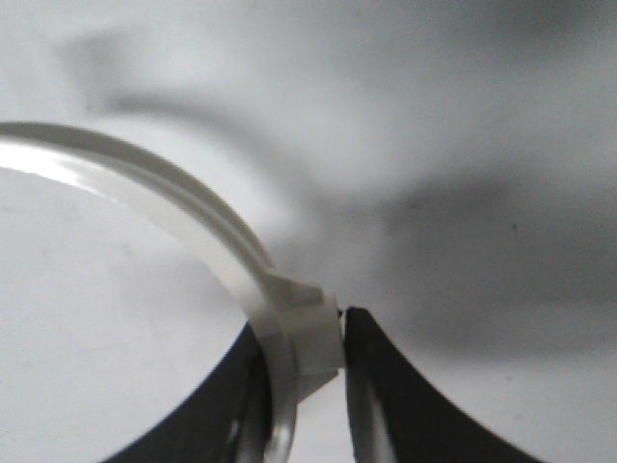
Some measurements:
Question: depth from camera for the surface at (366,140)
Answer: The surface at (366,140) sits about 137 mm away.

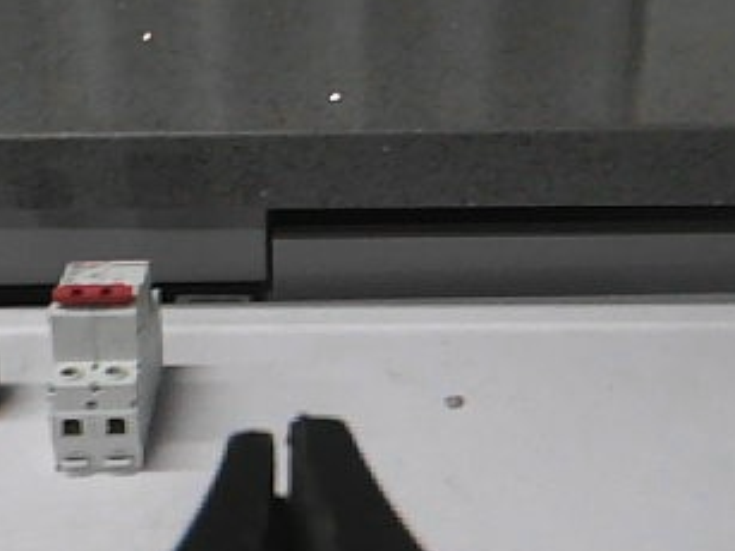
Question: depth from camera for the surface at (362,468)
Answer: The surface at (362,468) sits about 103 mm away.

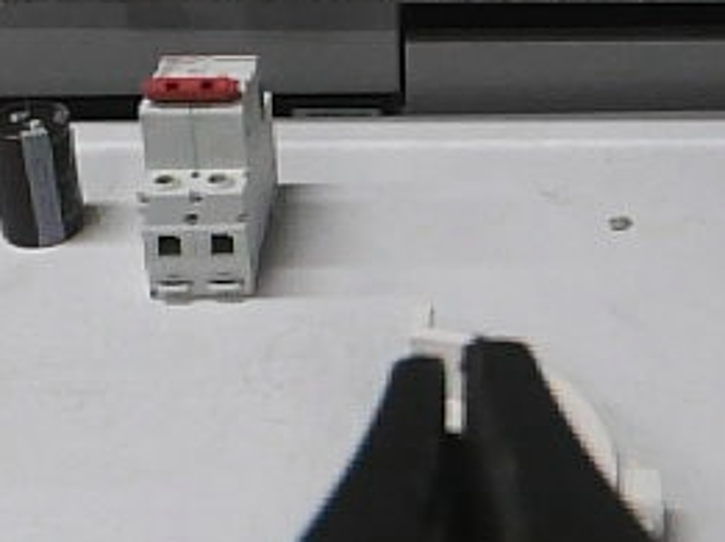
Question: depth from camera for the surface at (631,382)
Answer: The surface at (631,382) sits about 427 mm away.

